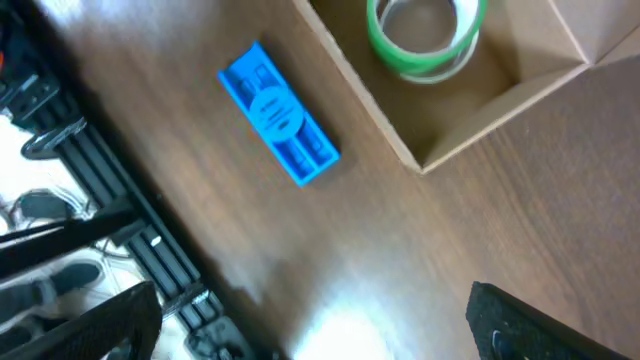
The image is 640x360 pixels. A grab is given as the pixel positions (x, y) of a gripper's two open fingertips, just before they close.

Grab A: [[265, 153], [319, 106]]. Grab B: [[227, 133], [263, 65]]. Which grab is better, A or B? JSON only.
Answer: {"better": "A", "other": "finger_hits_object"}

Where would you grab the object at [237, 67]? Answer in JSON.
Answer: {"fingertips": [[254, 136], [309, 94]]}

